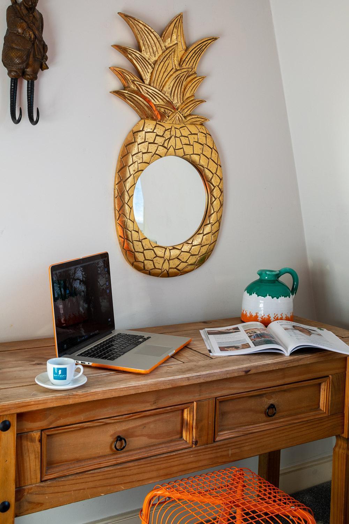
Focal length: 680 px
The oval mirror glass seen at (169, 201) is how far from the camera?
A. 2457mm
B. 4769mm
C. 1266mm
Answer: A. 2457mm
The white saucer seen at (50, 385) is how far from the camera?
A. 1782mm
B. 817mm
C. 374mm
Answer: A. 1782mm
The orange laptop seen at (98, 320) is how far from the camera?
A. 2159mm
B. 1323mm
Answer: A. 2159mm
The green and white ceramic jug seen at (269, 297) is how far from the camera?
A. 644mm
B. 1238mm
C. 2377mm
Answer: C. 2377mm
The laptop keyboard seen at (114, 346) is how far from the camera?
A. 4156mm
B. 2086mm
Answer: B. 2086mm
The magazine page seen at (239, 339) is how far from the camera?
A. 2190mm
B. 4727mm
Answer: A. 2190mm
